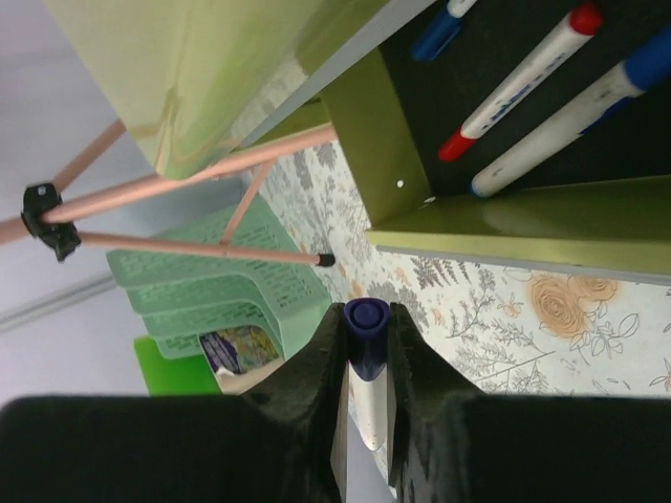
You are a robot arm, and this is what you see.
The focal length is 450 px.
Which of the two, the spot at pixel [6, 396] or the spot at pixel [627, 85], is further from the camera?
spot at pixel [6, 396]
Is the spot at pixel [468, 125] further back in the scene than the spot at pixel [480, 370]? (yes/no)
no
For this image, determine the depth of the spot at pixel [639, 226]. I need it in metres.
0.143
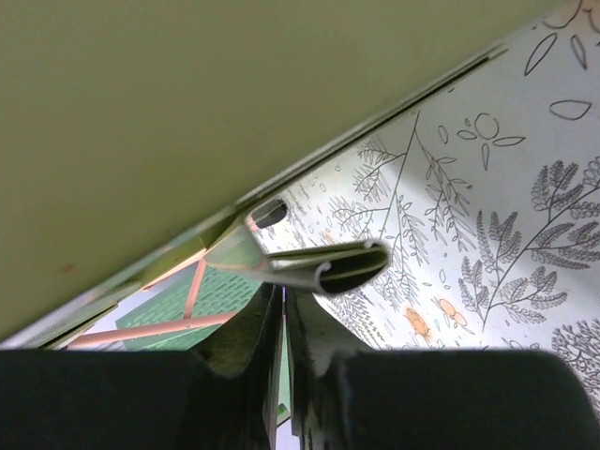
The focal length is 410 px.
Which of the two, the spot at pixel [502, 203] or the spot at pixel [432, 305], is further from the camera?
spot at pixel [432, 305]
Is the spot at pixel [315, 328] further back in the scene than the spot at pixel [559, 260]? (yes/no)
no
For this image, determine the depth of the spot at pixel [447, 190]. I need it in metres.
0.147
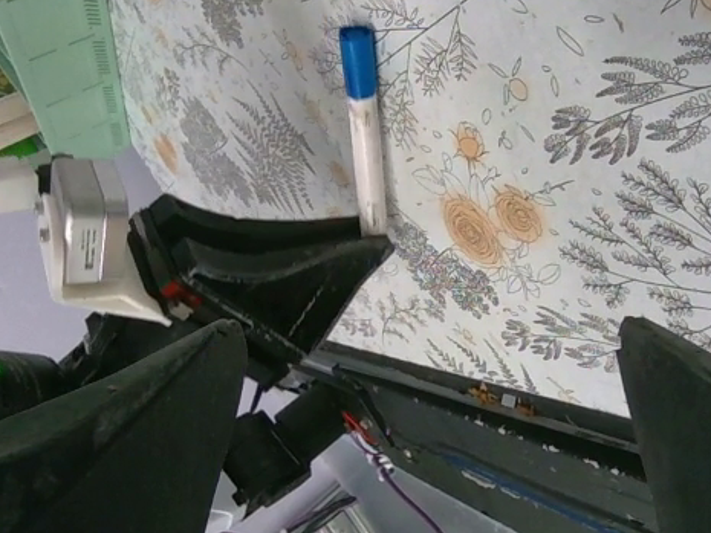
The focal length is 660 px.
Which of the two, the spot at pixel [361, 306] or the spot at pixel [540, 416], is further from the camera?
spot at pixel [361, 306]
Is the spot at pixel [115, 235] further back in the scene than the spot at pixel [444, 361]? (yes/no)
no
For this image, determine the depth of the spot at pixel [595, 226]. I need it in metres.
0.251
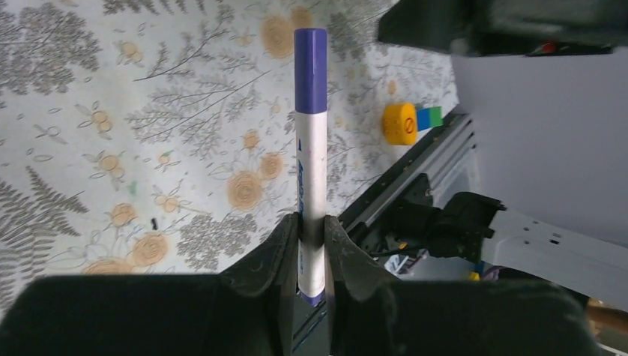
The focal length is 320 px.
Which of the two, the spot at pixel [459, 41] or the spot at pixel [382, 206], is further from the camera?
spot at pixel [382, 206]
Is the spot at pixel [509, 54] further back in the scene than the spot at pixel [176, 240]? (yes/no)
no
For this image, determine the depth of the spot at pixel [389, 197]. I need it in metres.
0.511
